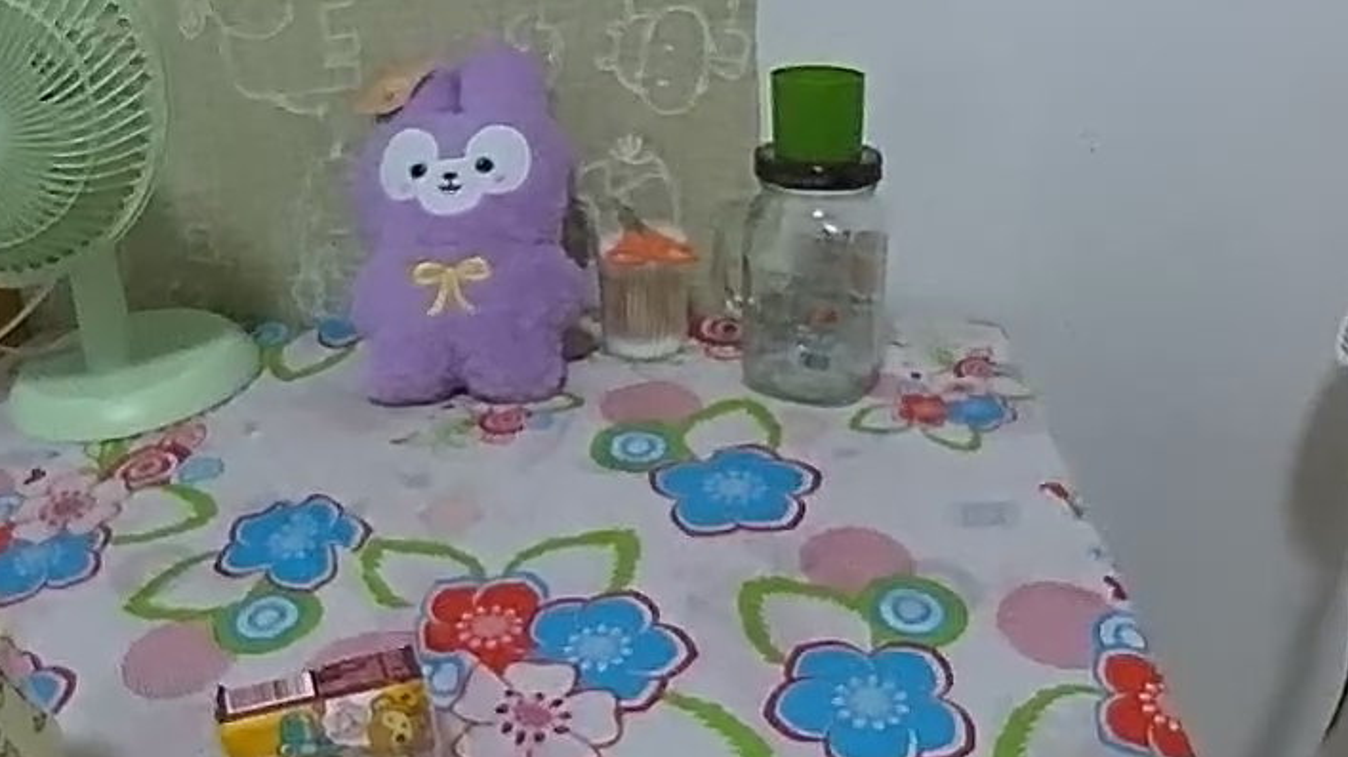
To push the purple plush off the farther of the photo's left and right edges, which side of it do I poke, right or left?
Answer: left
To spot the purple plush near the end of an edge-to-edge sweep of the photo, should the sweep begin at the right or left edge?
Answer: right
